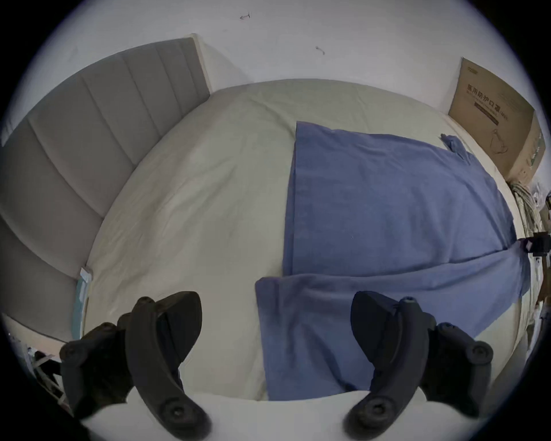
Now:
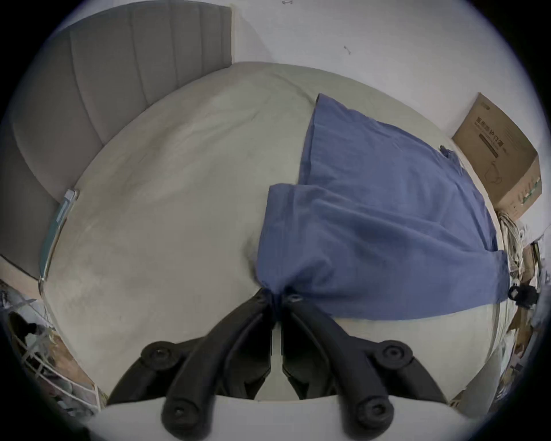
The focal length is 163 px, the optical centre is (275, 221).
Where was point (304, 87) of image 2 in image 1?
[283, 112]
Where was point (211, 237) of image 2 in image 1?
[211, 331]
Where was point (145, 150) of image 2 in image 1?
[138, 231]
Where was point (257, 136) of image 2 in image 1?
[237, 204]
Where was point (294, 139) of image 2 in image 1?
[275, 200]
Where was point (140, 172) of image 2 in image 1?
[139, 260]
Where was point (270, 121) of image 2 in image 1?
[249, 178]
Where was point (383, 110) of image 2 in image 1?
[373, 114]
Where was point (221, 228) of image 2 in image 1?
[217, 322]
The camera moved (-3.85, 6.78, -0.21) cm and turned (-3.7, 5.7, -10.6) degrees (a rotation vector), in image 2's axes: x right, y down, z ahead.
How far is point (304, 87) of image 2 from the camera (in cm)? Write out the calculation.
In image 1: (283, 112)
Lens distortion: too large to triangulate
Estimated depth ≈ 33.5 cm
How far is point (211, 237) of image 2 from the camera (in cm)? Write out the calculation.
In image 1: (211, 331)
Lens distortion: too large to triangulate
Estimated depth ≈ 12.3 cm
